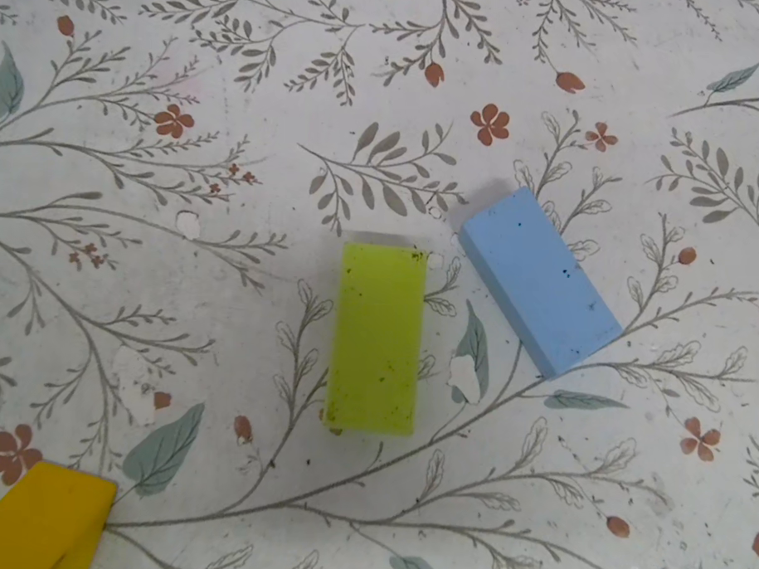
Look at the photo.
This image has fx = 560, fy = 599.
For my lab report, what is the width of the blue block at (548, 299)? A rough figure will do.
0.03 metres

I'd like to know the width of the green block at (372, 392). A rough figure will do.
0.03 metres

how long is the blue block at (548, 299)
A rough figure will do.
0.06 metres

